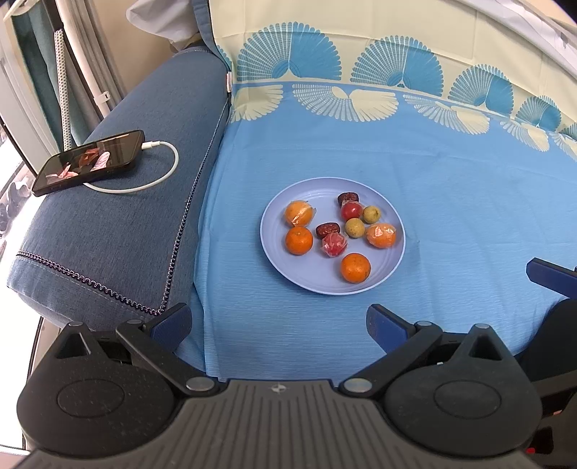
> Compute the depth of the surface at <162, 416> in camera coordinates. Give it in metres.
~0.046 metres
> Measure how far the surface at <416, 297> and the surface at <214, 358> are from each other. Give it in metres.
~0.255 metres
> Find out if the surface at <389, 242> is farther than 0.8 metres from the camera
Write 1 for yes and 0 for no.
0
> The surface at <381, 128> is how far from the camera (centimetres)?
~52.3 centimetres
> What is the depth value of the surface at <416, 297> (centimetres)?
~30.5 centimetres
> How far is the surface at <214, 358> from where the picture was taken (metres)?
~0.268 metres
